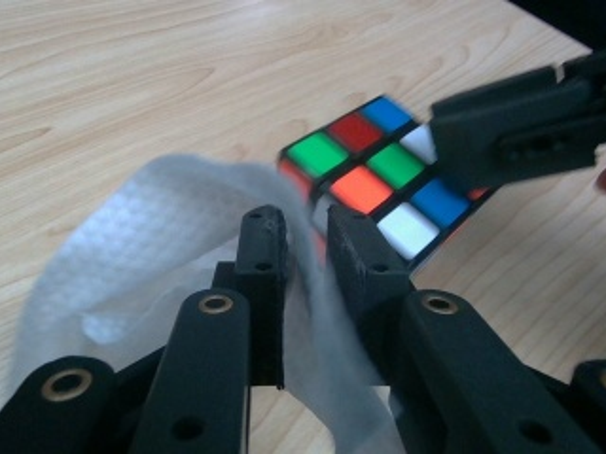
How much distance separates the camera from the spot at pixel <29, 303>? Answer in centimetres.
13.6 centimetres
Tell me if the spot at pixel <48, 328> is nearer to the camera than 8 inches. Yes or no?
yes
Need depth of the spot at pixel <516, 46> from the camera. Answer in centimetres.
33.2 centimetres
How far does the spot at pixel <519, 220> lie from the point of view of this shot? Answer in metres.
0.221 metres
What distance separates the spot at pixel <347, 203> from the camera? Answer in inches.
5.0 inches
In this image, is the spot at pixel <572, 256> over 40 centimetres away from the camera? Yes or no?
no
